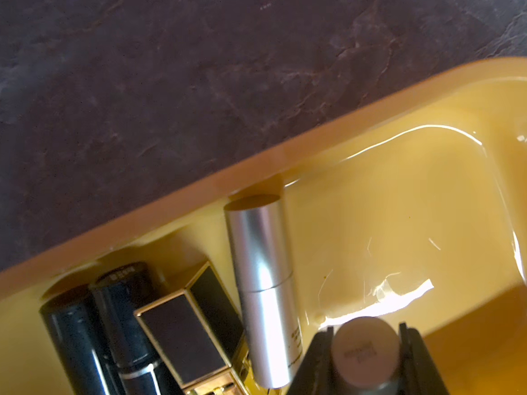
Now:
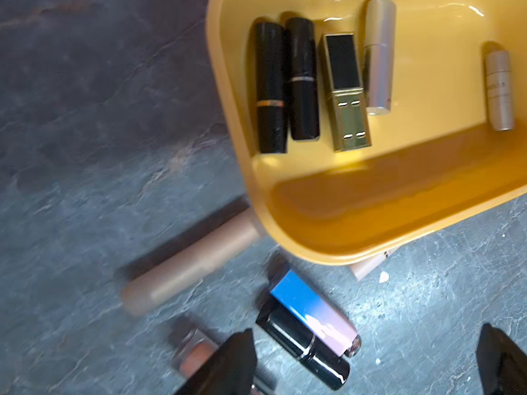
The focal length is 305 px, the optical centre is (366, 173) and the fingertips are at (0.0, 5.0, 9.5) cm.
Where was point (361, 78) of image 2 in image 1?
[225, 352]
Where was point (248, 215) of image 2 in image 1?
out of view
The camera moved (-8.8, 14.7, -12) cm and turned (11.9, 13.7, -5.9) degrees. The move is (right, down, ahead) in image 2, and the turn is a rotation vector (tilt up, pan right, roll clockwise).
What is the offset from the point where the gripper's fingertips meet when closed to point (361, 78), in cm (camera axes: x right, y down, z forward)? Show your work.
In image 1: (225, 352)
Lens distortion: small
Without the rotation = (225, 352) rotated by (-11.9, -13.7, 5.9) degrees = (54, 472)
Disparity in y = 472 − 78 = 394 px
Pixels from centre = 472 − 173 = 299 px
Depth = (focal length × move down − pixels from centre × move ahead) / disparity = (305 × 14.7 − 299 × (-12)) / 394 = (4483.5 − (-3588)) / 394 = 8071.5 / 394 = 20.5 cm
Right of the camera ≈ -0.3 cm
Down from the camera ≈ -6.0 cm
Offset = (right, down, depth) − fingertips = (-0.3, -6.0, 20.5) − (0.0, 5.0, 9.5) = (-0.3, -11.0, 11.0) cm
Between the fingers? no
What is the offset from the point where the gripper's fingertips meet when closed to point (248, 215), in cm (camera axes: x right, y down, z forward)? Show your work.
In image 1: out of view, so can't triangulate
Estimated depth ≈ 19.8 cm
Right of the camera = (x − centre x) × depth / focal length = (248 − 366) × 19.8 / 305 = -7.7 cm
Down from the camera = (y − centre y) × depth / focal length = (215 − 173) × 19.8 / 305 = 2.7 cm
Offset = (right, down, depth) − fingertips = (-7.7, 2.7, 19.8) − (0.0, 5.0, 9.5) = (-7.7, -2.3, 10.3) cm
Between the fingers? no
